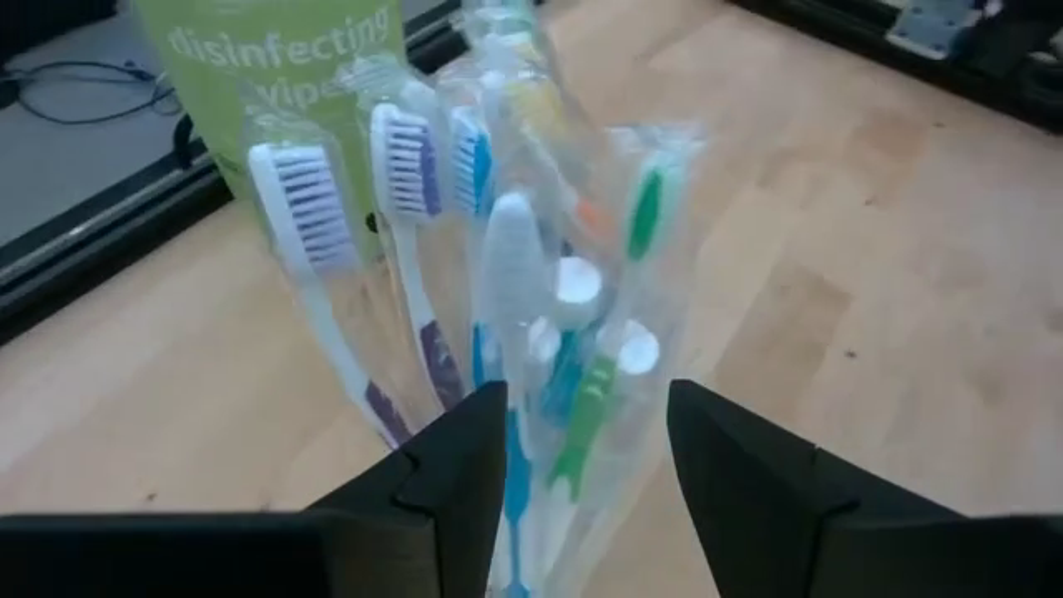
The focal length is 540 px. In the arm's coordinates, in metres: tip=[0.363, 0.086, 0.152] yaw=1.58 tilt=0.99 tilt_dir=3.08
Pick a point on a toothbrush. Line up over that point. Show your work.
Toothbrush: at (296, 185)
Spot straight below the gripper: (540, 509)
Error right in the picture: about -0.063 m
Error up in the picture: about 0.037 m
Picture right, in the arm's axes = (cos(yaw), sin(yaw)) = (cos(1.58), sin(1.58)) = (-0.009, 1.000)
Picture up, in the arm's axes = (-sin(yaw), cos(yaw)) = (-1.000, -0.009)
Move = error right * picture right + error up * picture up = -0.063 * (-0.009, 1.000) + 0.037 * (-1.000, -0.009) = (-0.036, -0.063) m
New position = tip + move = (0.363, 0.086) + (-0.036, -0.063) = (0.327, 0.023) m
Distance to move = sqrt((-0.036)^2 + (-0.063)^2) = 0.073 m
Lined up already (within 0.02 m)? 0.073 >= 0.02, so no
